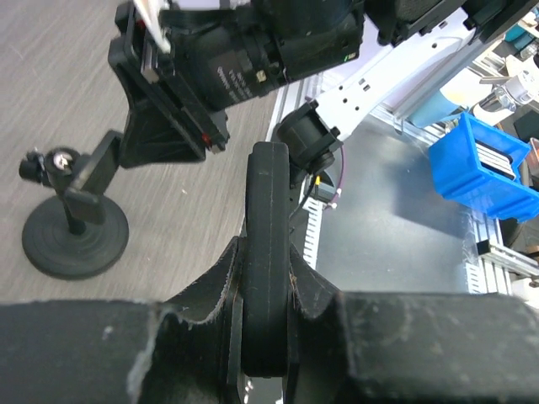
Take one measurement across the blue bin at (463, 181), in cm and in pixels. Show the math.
Real span ≈ 18.5 cm
Edge pixels: (470, 207), (508, 135)
Span in pixels = √((508 − 470)² + (207 − 135)²) = 81 px
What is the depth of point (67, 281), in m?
0.38
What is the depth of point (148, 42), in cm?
18.9
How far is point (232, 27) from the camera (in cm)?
19.7
